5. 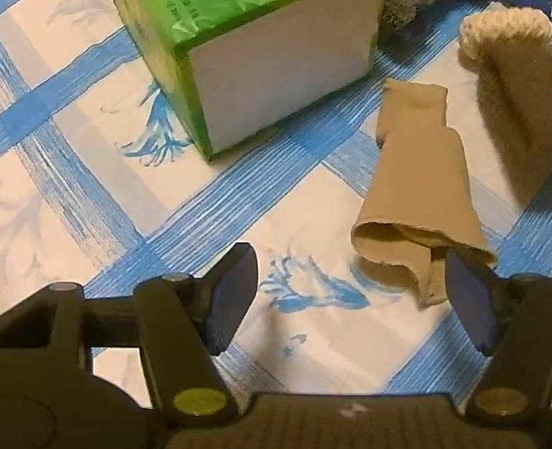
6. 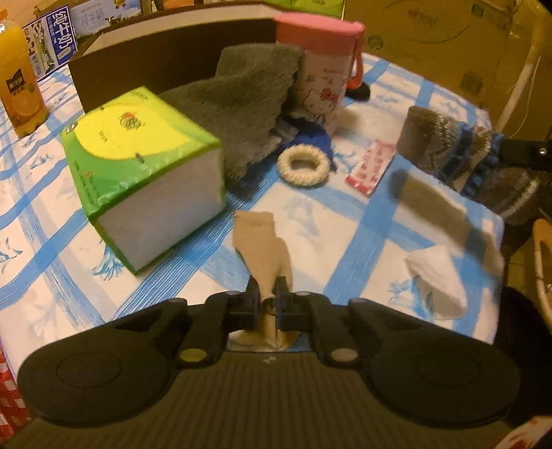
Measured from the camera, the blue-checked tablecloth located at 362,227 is 22 cm away.
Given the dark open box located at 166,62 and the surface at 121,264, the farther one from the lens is the dark open box located at 166,62.
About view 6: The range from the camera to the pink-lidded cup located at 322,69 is 22 cm.
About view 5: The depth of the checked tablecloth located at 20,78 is 27 cm.
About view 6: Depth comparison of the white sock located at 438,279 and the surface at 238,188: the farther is the surface at 238,188.
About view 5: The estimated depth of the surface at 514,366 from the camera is 7 cm.
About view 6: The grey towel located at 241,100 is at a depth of 21 cm.
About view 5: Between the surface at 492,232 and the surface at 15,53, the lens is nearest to the surface at 492,232.
